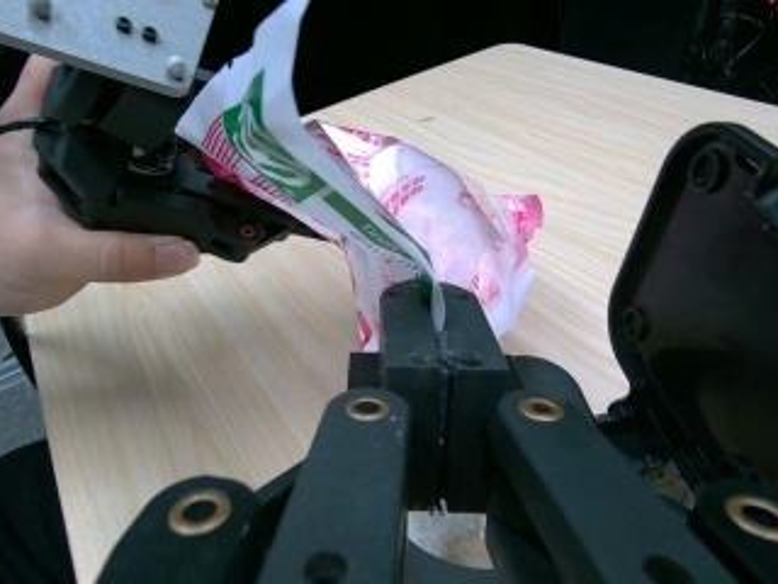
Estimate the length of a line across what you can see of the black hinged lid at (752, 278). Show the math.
True span ≈ 7.0 cm
Edge pixels: (752, 132), (752, 470)
Span in the image = 470 - 132 = 338 px
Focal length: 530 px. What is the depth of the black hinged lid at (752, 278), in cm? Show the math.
Depth = focal length × true span / span in the image = 530 × 7.0 / 338 = 11.0 cm
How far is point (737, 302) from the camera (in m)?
0.113
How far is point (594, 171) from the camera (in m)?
0.411
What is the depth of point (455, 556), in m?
0.203
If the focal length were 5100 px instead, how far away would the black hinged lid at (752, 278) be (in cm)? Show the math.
Depth = focal length × true span / span in the image = 5100 × 7.0 / 338 = 105.6 cm
